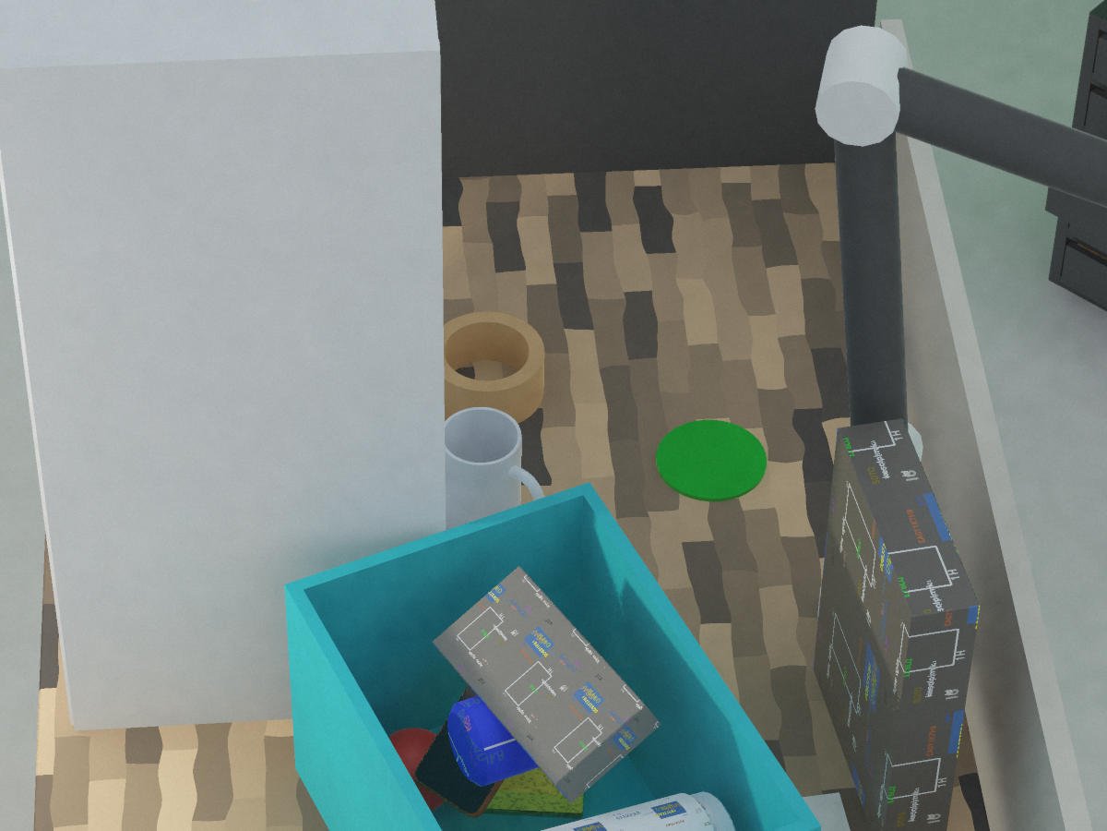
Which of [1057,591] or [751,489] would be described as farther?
[1057,591]

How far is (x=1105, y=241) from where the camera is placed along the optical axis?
431.9 cm

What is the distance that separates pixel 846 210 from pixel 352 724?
53.2cm

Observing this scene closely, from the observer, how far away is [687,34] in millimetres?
3232

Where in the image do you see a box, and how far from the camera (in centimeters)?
[893,630], 261.3 centimeters

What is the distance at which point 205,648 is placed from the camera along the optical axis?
9.120 ft

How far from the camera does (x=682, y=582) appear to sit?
116.66 inches

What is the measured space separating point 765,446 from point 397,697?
0.470 meters

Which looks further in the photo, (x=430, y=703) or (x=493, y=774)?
(x=430, y=703)

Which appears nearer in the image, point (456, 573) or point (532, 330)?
point (456, 573)

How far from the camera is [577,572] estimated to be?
2789 mm

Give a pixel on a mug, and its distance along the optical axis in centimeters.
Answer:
(483, 465), 291.7 centimeters

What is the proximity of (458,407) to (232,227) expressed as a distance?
0.640 metres

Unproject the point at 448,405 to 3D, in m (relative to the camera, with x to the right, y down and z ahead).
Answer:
(-0.093, -0.009, 3.086)

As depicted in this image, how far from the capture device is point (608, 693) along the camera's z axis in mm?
2587

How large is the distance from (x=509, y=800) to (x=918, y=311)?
2.129ft

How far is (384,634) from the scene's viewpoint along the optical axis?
2733mm

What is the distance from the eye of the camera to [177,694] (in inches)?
110.87

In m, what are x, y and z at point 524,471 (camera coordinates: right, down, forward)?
(-0.025, 0.047, 2.930)
